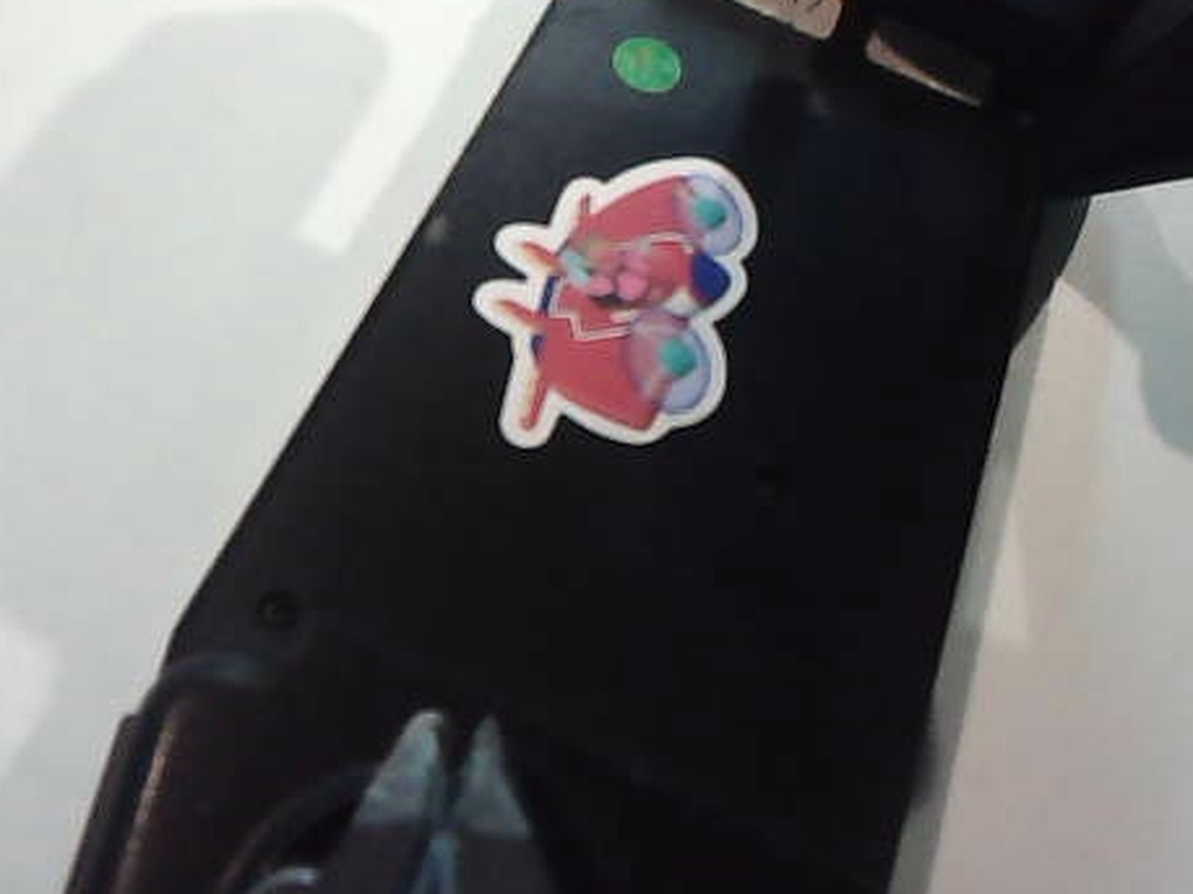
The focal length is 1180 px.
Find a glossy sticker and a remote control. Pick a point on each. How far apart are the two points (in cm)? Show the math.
Glossy sticker: at (618, 301), depth ≈ 15.4 cm
Remote control: at (756, 535), depth ≈ 14.1 cm
Gap across the image ≈ 3.2 cm
Depth gap = 15.4 − 14.1 = 1.3 cm
Straight-line distance = √(gap across the image² + depth gap²) = √(3.2² + 1.3²) = 3.5 cm
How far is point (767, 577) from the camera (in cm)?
13.9
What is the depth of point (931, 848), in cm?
17.0
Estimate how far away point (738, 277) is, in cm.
16.0
